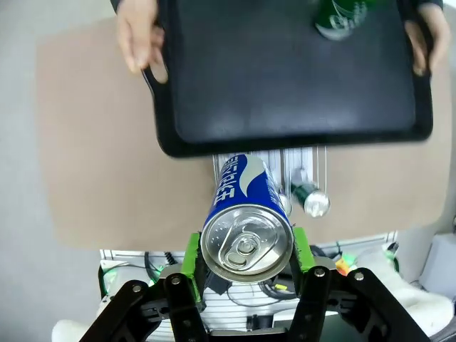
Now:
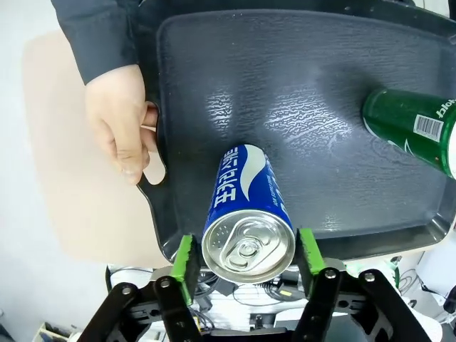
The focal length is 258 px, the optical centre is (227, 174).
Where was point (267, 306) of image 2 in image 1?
[264, 306]
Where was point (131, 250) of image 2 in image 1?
[123, 231]
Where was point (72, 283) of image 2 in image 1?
[69, 309]
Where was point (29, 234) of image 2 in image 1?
[27, 258]
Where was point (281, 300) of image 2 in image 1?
[278, 297]
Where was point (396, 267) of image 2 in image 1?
[394, 257]
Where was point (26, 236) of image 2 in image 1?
[24, 260]
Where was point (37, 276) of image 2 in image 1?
[33, 303]
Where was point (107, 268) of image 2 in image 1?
[100, 267]
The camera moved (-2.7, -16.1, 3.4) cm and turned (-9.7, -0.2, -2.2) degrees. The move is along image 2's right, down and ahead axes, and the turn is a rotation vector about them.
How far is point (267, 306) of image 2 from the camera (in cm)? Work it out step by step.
In image 1: (264, 306)
Lens distortion: too large to triangulate
Estimated depth ~ 86.9 cm
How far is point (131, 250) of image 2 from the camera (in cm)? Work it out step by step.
In image 1: (123, 231)
Lens distortion: too large to triangulate
Estimated depth ~ 60.1 cm
